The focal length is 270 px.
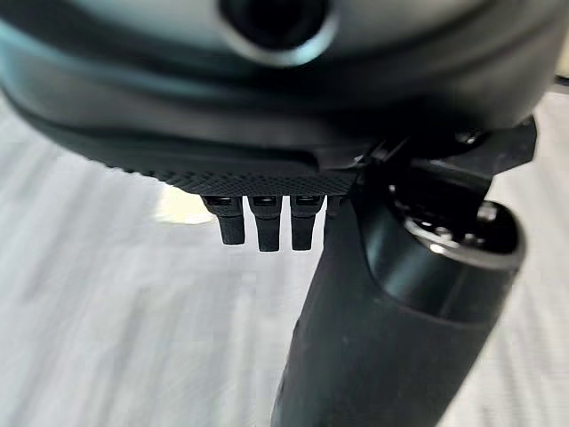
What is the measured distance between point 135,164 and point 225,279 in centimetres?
54.6

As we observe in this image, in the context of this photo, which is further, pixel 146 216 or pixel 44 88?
pixel 146 216

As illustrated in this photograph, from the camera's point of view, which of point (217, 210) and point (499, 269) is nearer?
point (499, 269)

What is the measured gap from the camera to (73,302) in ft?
1.82

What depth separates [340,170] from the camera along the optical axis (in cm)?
7.2

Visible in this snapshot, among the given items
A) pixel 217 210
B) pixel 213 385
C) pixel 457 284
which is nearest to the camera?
pixel 457 284

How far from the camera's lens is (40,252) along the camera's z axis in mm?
599

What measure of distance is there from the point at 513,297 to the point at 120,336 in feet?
2.79

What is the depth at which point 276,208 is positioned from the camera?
5.22 inches

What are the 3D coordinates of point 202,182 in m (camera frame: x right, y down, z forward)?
(-0.027, -0.012, 0.077)

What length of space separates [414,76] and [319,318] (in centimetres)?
6.0

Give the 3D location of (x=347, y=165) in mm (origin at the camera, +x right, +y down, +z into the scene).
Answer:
(12, -15, 67)

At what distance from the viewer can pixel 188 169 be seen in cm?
6.7

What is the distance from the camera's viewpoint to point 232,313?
0.56 m

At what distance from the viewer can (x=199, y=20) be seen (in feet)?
0.15

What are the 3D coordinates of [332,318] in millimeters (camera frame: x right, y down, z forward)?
(9, 23, 67)

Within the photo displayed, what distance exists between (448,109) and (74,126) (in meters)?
0.07

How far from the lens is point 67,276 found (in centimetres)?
57.9

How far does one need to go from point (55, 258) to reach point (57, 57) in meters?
0.75

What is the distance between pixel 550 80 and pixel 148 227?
27.21 inches

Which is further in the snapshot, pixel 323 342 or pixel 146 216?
pixel 146 216

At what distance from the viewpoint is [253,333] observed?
54.9 centimetres

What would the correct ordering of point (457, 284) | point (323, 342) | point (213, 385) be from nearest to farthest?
point (457, 284) → point (323, 342) → point (213, 385)
